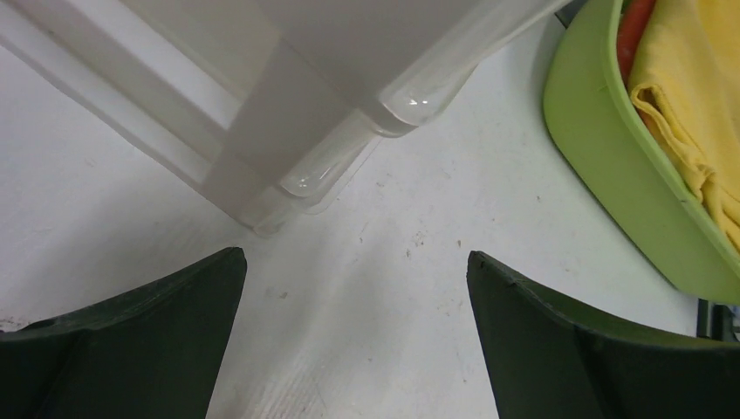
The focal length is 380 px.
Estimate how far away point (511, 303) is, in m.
0.103
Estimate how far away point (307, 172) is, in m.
0.123
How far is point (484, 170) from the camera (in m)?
0.297
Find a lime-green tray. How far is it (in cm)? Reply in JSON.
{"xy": [603, 157], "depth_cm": 32.1}
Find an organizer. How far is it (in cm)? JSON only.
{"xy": [289, 87], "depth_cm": 9.0}
